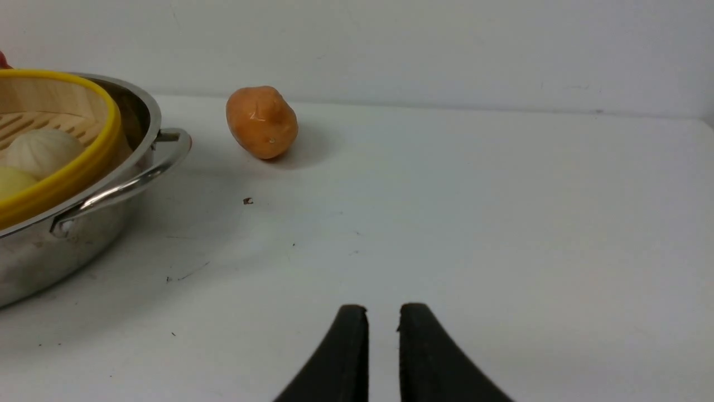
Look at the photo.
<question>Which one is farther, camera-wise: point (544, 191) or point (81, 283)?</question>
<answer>point (544, 191)</answer>
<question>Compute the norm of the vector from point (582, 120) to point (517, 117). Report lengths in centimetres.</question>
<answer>6 centimeters</answer>
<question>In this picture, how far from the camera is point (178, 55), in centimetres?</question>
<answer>51 centimeters</answer>
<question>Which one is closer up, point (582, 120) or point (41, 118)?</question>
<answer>point (41, 118)</answer>
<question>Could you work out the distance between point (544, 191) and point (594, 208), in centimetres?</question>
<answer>4 centimeters</answer>
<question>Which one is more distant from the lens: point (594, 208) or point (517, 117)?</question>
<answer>point (517, 117)</answer>
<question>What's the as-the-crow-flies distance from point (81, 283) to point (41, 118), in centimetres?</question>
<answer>18 centimeters</answer>
